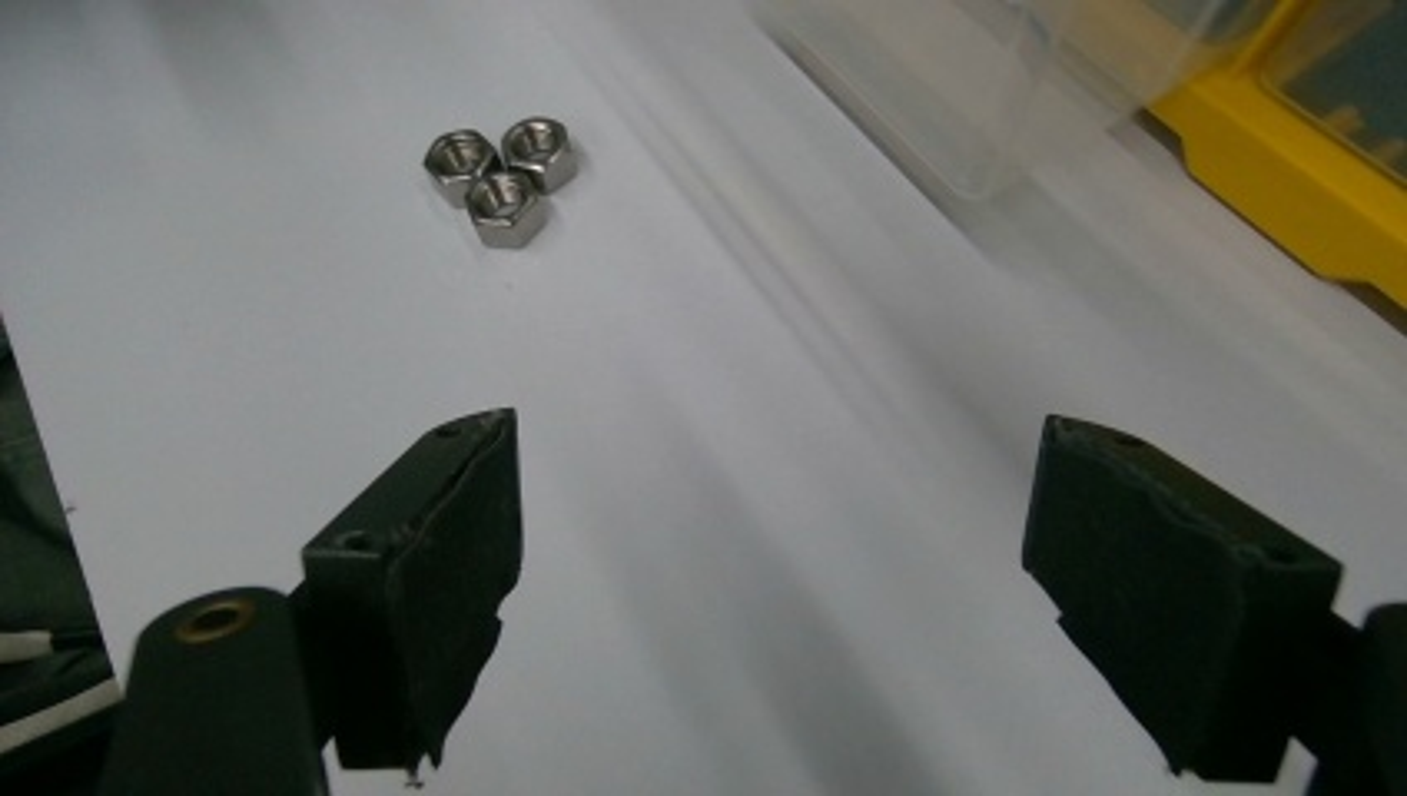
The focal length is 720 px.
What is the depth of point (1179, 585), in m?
0.073
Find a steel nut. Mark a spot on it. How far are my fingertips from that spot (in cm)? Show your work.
Where the fingertips would meet: at (759, 439), depth ≈ 11.2 cm
Steel nut: at (506, 203), depth ≈ 22.9 cm
Ahead = object depth - fingertip depth = 22.9 - 11.2 = 11.7 cm
Right of the fingertips ≈ -7.1 cm
Down from the fingertips ≈ -6.8 cm
Distance = sqrt(ahead^2 + right^2 + down^2) = sqrt(11.7^2 + (-7.1)^2 + (-6.8)^2) = 15.3 cm
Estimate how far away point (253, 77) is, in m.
0.266
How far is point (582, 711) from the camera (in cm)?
17.1
